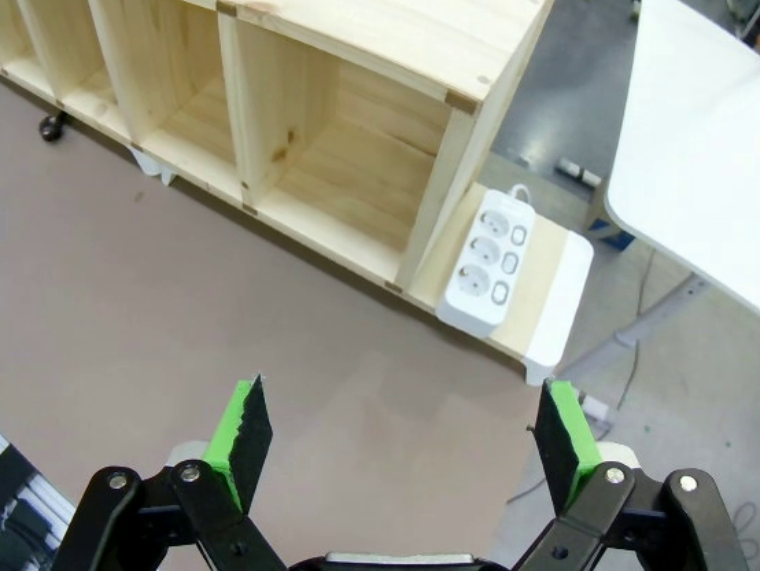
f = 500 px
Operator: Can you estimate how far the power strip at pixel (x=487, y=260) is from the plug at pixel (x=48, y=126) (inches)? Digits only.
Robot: 26.6
